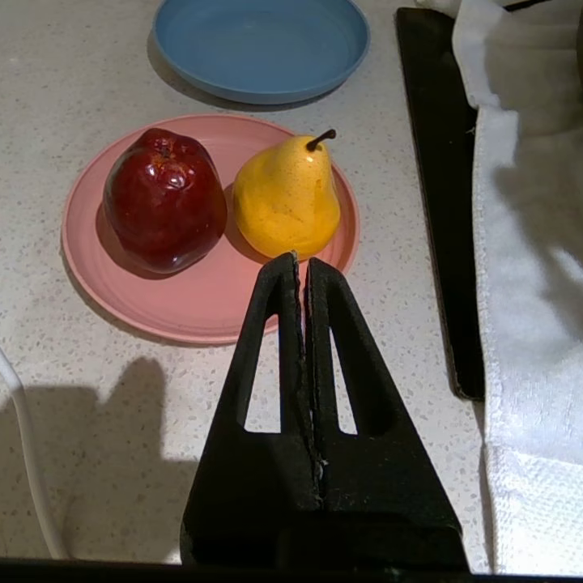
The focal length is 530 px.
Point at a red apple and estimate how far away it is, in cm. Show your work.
Location: (164, 203)
Edge pixels: (133, 143), (199, 259)
Size in the image = √((199 − 133)² + (259 − 143)²) = 133 px
Physical size ≈ 7.6 cm
Distance = focal length × physical size / size in the image = 530 × 7.6 / 133 = 30.3 cm
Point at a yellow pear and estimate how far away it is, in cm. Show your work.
Location: (287, 203)
Edge pixels: (233, 198), (334, 192)
Size in the image = √((334 − 233)² + (198 − 192)²) = 101 px
Physical size ≈ 6.2 cm
Distance = focal length × physical size / size in the image = 530 × 6.2 / 101 = 32.5 cm
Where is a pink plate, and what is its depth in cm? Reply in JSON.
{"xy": [186, 306], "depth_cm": 32.9}
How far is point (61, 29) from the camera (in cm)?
49.2
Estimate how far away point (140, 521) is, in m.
0.266
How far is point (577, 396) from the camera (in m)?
0.304
